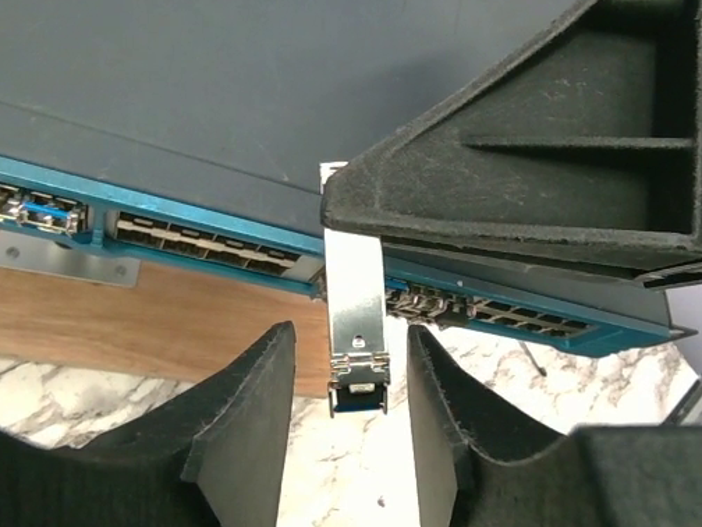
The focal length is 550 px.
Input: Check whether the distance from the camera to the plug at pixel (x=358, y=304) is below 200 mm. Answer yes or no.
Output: yes
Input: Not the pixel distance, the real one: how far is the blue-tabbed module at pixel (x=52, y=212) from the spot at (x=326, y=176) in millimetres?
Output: 76
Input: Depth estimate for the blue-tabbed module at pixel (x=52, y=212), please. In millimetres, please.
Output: 151
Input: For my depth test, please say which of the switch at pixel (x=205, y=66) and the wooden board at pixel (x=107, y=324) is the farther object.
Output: wooden board
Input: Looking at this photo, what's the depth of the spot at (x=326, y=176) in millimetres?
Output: 140
